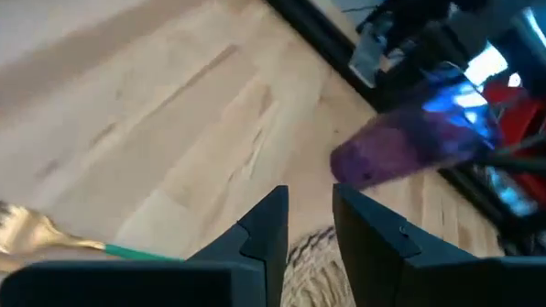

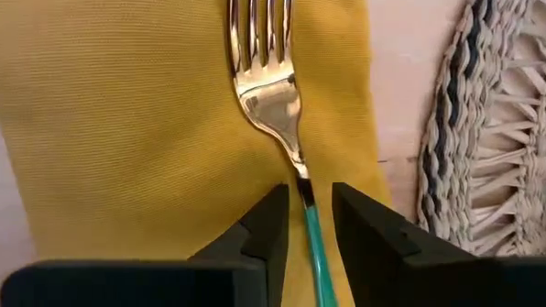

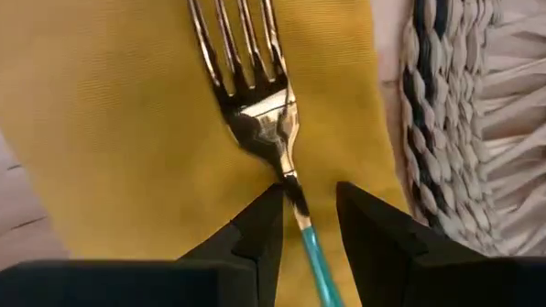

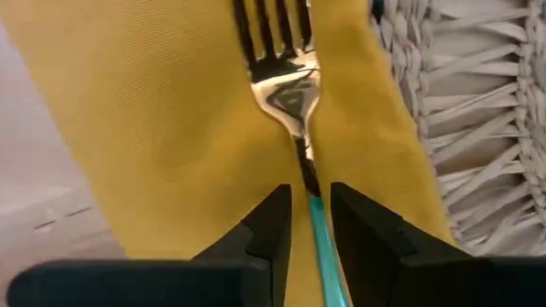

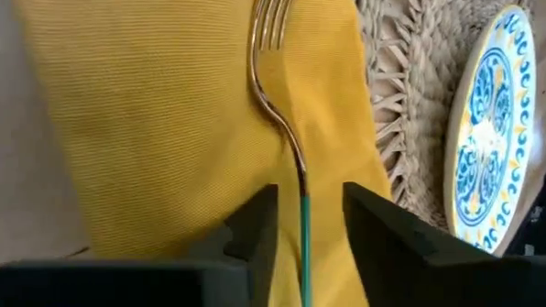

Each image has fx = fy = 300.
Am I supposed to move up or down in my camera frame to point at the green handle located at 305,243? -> Down.
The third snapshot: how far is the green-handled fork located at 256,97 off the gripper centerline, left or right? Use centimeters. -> Left by 2 centimeters.
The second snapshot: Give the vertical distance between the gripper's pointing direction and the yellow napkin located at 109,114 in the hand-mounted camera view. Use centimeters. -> Up by 3 centimeters.
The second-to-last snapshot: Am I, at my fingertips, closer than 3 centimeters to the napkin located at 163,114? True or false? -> False.
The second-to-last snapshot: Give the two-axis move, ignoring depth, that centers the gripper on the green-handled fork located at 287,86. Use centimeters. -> Left by 1 centimeter, then up by 4 centimeters.
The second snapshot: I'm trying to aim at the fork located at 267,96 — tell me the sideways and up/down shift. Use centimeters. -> Left by 2 centimeters, then up by 4 centimeters.
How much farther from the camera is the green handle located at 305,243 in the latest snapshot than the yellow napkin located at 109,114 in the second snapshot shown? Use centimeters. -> 3 centimeters.
